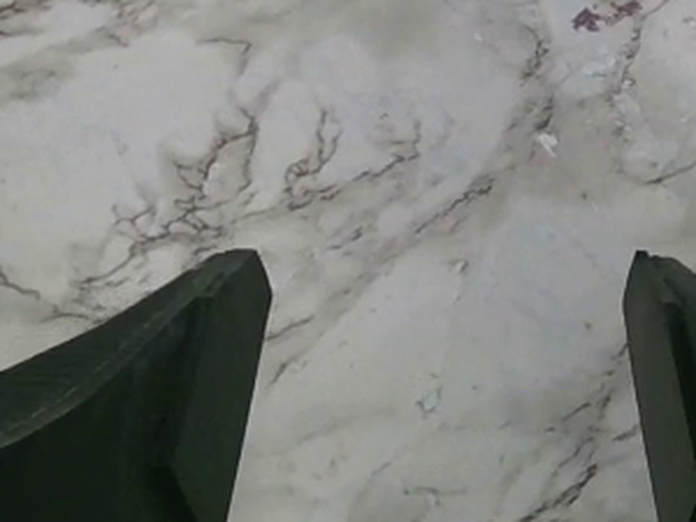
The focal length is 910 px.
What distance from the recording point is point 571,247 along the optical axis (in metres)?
0.30

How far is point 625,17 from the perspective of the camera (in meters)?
0.30

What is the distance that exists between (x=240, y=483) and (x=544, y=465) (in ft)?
0.32

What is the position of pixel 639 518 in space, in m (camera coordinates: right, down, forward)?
(0.095, 0.084, 0.297)

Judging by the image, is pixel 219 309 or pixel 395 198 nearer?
pixel 219 309

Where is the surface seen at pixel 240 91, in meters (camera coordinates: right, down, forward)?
(-0.036, -0.058, 0.315)

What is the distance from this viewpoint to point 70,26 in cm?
32.1

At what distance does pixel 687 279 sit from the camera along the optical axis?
12.4cm

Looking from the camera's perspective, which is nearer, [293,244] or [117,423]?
[117,423]

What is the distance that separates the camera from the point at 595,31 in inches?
12.05

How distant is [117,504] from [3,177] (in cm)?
24.7

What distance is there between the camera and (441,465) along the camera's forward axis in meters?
0.30

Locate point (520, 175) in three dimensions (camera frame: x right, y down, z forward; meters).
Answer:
(0.059, -0.029, 0.306)

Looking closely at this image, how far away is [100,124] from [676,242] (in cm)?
19.9

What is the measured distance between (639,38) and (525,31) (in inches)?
1.60

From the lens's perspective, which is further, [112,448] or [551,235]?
[551,235]

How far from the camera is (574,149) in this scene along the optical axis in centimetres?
30.4

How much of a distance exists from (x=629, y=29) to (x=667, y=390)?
0.22m

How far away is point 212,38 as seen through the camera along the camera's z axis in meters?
0.32

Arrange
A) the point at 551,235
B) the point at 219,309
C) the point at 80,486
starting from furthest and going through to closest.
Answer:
the point at 551,235 > the point at 219,309 > the point at 80,486

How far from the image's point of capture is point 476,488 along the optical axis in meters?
0.30

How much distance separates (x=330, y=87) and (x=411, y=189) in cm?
4.5

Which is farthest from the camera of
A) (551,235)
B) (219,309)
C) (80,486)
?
(551,235)
